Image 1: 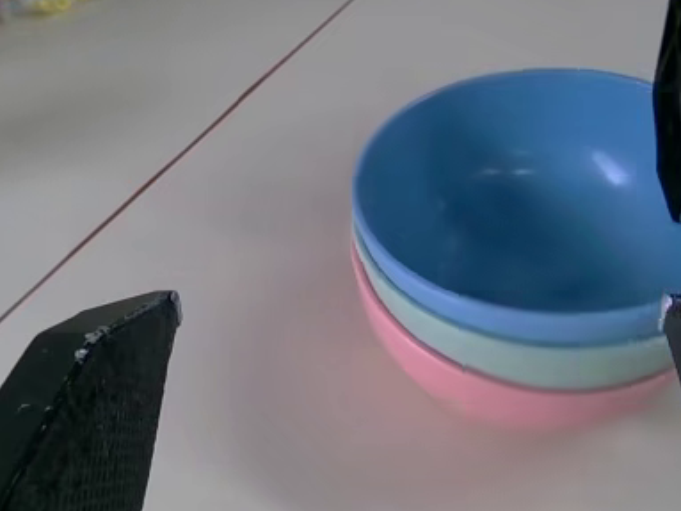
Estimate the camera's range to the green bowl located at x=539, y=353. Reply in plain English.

The camera is 19.3cm from the green bowl located at x=539, y=353.

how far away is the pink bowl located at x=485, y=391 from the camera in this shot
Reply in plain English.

The camera is 21.0cm from the pink bowl located at x=485, y=391.

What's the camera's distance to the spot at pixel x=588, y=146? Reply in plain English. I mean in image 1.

Roughly 26.9cm from the viewpoint.

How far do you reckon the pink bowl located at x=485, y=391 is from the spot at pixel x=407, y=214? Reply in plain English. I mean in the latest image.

Approximately 7.9cm.

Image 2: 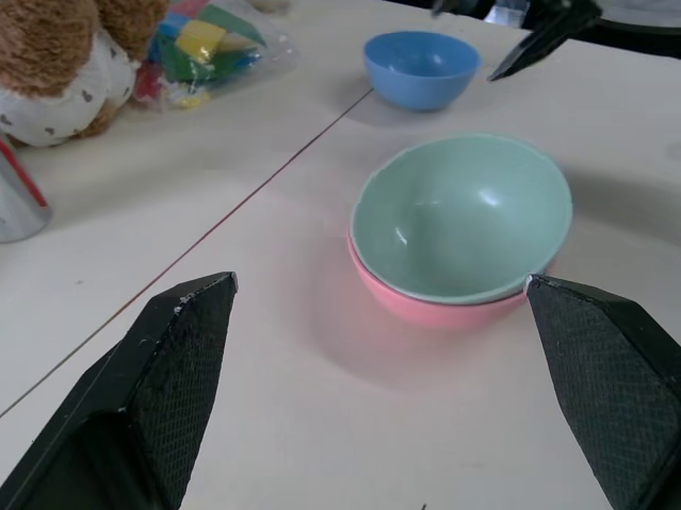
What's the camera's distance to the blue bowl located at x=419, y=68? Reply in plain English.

47.9cm.

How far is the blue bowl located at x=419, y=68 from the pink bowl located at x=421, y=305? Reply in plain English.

~35.4cm

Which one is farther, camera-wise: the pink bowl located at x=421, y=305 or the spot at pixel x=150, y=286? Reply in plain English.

It's the spot at pixel x=150, y=286.

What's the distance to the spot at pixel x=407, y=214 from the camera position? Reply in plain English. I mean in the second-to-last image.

26.2cm.

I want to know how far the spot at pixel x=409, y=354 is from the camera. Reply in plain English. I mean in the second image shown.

Depth: 24.9cm.

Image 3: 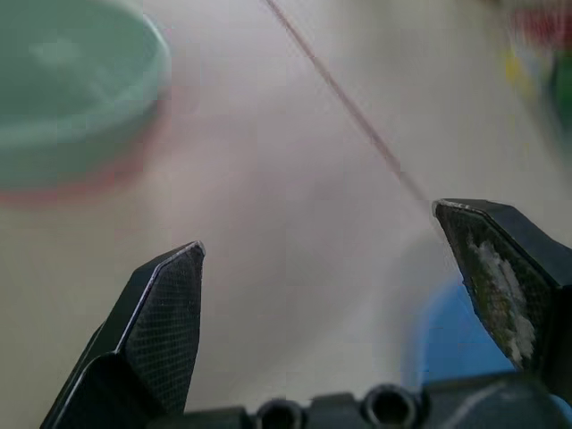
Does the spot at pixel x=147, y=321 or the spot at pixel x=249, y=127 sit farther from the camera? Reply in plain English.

The spot at pixel x=249, y=127, it's more distant.

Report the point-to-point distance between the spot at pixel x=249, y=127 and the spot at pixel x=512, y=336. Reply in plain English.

It comes to 17.8cm.

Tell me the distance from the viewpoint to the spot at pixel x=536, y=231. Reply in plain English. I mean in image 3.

7.0cm from the camera.

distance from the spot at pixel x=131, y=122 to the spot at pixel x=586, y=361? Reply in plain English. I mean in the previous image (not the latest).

Approximately 45.0cm.

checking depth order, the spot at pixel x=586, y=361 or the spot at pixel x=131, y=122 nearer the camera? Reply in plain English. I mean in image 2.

The spot at pixel x=586, y=361, by the look of it.

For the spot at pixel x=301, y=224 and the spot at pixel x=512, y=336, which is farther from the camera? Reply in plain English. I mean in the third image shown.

The spot at pixel x=301, y=224.

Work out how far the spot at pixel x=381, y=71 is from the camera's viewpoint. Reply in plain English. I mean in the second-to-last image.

It's about 41.9cm away.

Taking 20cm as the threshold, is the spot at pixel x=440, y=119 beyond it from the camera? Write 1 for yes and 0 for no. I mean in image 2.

1

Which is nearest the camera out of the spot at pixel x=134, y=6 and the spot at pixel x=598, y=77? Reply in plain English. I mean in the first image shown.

The spot at pixel x=598, y=77 is closer.

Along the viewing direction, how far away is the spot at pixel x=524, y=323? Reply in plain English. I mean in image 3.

It's roughly 6.7cm from the lens.

